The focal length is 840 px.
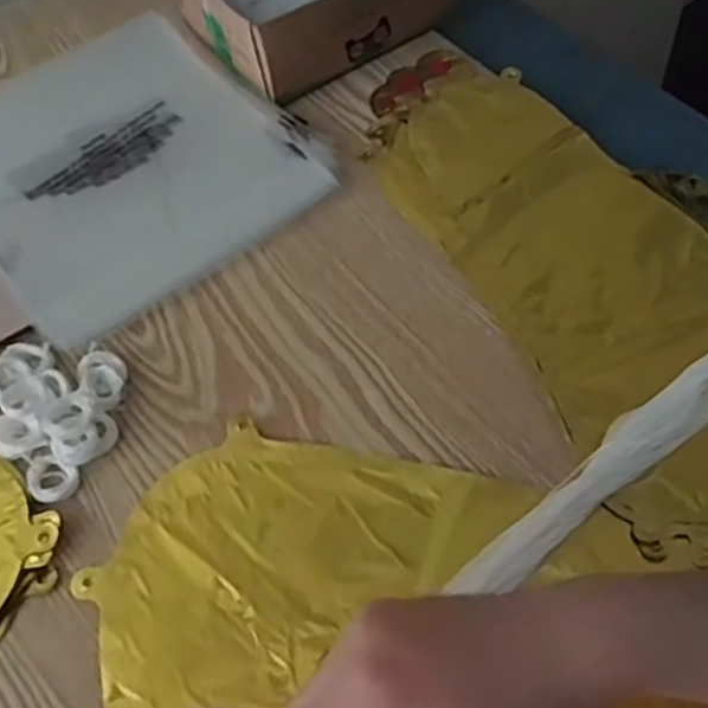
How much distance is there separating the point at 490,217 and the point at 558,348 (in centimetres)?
10.6

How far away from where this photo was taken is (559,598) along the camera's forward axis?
1.018 feet

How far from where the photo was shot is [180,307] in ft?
1.74

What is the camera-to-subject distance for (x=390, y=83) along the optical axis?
625 mm

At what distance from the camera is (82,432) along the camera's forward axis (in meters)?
0.47

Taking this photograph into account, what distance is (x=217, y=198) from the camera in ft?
1.86

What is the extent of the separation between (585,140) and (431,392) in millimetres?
229

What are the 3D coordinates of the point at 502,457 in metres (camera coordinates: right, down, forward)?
(0.083, 0.056, 0.457)

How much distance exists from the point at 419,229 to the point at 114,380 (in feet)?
0.69

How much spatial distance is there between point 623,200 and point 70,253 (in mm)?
357

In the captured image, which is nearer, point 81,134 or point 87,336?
point 87,336

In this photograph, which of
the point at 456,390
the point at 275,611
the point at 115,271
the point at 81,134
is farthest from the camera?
the point at 81,134

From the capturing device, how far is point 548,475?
0.45 metres

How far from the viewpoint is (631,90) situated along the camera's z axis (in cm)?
62.8

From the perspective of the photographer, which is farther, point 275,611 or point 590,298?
point 590,298

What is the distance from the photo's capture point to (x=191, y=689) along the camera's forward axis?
40.8 centimetres

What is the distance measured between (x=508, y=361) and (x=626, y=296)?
0.08 meters

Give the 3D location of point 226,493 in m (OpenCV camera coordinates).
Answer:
(-0.065, 0.073, 0.460)

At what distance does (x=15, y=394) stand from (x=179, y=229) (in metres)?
0.14

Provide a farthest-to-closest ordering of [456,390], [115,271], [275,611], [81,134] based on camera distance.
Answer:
[81,134], [115,271], [456,390], [275,611]

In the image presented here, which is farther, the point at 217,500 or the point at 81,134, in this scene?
the point at 81,134

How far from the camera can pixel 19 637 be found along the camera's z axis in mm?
432

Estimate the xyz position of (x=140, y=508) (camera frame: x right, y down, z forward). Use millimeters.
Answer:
(-109, 80, 459)
